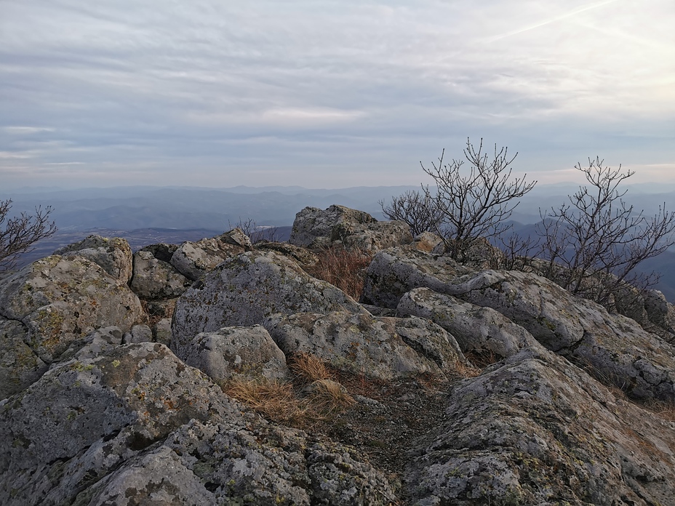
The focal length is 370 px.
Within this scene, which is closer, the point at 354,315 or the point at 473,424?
the point at 473,424

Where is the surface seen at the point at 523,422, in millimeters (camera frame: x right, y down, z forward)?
(2155, 1969, 4328)

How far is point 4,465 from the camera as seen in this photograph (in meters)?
4.18

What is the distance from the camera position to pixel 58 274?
8586mm

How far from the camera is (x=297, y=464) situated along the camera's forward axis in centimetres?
360

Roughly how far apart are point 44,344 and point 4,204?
2477 cm

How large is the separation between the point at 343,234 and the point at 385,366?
1277cm

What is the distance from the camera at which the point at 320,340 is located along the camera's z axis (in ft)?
22.4

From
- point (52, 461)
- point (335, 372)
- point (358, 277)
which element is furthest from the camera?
point (358, 277)

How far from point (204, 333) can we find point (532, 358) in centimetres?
550

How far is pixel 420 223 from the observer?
34281 mm

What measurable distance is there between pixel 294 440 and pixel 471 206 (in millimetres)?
15456

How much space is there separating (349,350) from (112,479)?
13.7 ft

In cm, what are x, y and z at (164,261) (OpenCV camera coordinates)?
(-630, 30, 1361)

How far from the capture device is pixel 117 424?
4070mm

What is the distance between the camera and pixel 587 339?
9617mm

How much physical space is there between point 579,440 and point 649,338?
336 inches

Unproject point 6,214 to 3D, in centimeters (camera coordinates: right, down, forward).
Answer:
(-2405, -278, 2716)

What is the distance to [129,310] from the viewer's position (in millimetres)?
9125

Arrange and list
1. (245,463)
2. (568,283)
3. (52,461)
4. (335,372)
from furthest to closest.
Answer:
(568,283) > (335,372) > (52,461) > (245,463)

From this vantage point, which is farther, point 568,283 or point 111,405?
point 568,283

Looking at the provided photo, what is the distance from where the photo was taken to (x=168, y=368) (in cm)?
463

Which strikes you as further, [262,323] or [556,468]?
[262,323]
